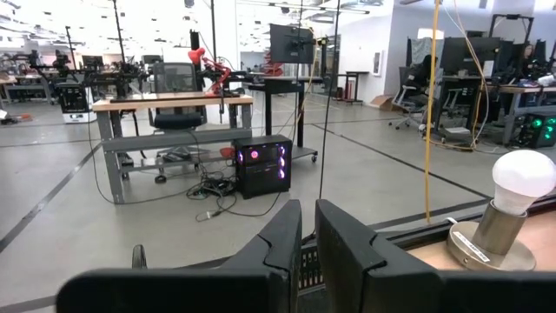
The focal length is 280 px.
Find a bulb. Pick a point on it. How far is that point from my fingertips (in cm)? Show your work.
Where the fingertips would meet: pixel (306, 208), depth ~ 11.0 cm
Bulb: pixel (524, 173), depth ~ 31.3 cm
Forward = object depth - fingertip depth = 31.3 - 11.0 = 20.3 cm
Right of the fingertips ~ 26.4 cm
Down from the fingertips ~ -0.3 cm
Total distance = sqrt(forward**2 + right**2 + down**2) = sqrt(20.3**2 + 26.4**2 + (-0.3)**2) = 33.3 cm
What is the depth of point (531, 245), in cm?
41.2
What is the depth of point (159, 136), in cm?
220.1
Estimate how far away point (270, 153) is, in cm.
243.4
